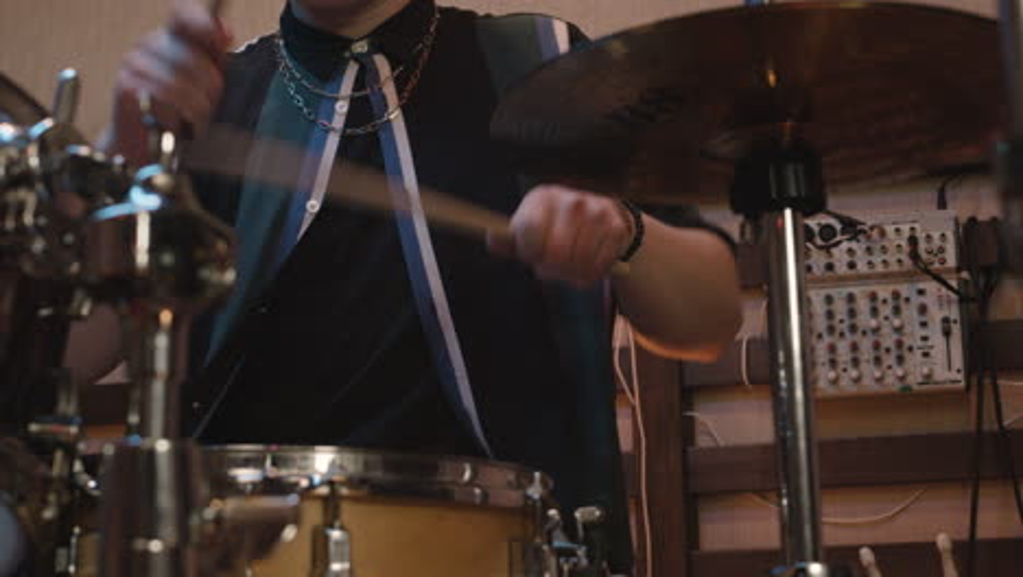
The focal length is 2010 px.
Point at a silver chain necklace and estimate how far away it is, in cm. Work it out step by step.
Position in the image: (342, 99)
Endpoints: (289, 95), (425, 64)
Size in pixels = √((425 - 289)² + (95 - 64)²) = 139 px
Real size ≈ 14.8 cm
Depth = focal length · real size / size in pixels = 2010 · 14.8 / 139 = 214.0 cm
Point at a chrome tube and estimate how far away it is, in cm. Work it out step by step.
Position in the image: (792, 387)
Endpoints: (783, 213), (801, 562)
Size in pixels = √((801 - 783)² + (562 - 213)²) = 349 px
Real size ≈ 30.3 cm
Depth = focal length · real size / size in pixels = 2010 · 30.3 / 349 = 174.5 cm
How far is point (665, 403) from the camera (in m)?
2.755
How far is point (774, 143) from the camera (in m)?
1.783
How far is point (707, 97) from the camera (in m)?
1.725
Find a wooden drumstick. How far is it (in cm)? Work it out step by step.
Position in the image: (344, 182)
Endpoints: (195, 143), (628, 265)
Size in pixels = √((628 - 195)² + (265 - 143)²) = 450 px
Real size ≈ 42.4 cm
Depth = focal length · real size / size in pixels = 2010 · 42.4 / 450 = 189.4 cm
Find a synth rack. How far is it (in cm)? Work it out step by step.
Position in the image: (884, 304)
Endpoints: (879, 217), (890, 392)
Size in pixels = √((890 - 879)² + (392 - 217)²) = 175 px
Real size ≈ 23.2 cm
Depth = focal length · real size / size in pixels = 2010 · 23.2 / 175 = 266.5 cm
